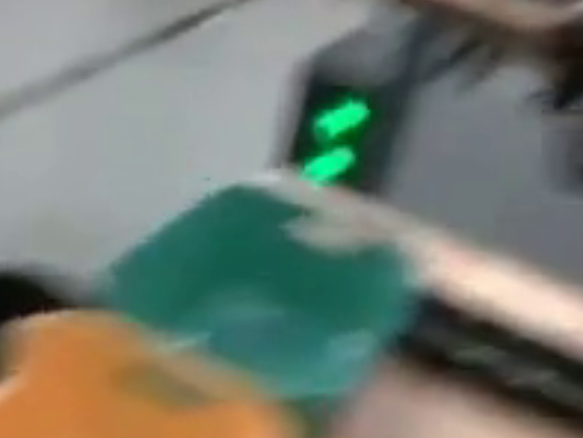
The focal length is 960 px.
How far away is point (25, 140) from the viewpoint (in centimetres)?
260.3

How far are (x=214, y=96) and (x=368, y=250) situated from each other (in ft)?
8.386

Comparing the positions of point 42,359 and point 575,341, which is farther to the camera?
point 575,341

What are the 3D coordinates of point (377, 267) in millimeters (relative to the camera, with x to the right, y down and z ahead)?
(57, 33, 638)

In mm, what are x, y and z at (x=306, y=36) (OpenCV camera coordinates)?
(60, -693, 3836)

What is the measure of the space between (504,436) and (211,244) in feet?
0.751

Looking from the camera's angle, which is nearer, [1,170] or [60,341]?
[60,341]

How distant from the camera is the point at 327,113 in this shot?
2218 mm

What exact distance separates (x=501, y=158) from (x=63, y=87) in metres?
1.748

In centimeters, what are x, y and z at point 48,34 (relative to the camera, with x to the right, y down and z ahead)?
(-79.6, -59.8, 326.6)

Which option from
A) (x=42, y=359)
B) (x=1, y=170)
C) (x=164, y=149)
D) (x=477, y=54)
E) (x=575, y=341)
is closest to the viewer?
(x=42, y=359)

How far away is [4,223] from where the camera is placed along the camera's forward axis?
7.327 feet

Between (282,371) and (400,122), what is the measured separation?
110.4 cm

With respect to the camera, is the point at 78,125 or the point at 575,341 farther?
the point at 78,125

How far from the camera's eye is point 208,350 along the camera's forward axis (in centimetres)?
60.6

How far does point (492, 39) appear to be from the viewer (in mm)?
1570

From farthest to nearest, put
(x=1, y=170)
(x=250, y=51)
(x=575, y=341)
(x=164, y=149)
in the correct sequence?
(x=250, y=51) > (x=164, y=149) > (x=1, y=170) > (x=575, y=341)

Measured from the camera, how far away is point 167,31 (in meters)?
3.572

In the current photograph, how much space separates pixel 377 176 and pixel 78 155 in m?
1.140

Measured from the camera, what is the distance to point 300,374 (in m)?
0.605

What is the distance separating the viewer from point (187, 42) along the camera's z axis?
351.2 cm

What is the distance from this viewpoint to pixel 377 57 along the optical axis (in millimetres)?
2257

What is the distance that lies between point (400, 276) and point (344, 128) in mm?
1590
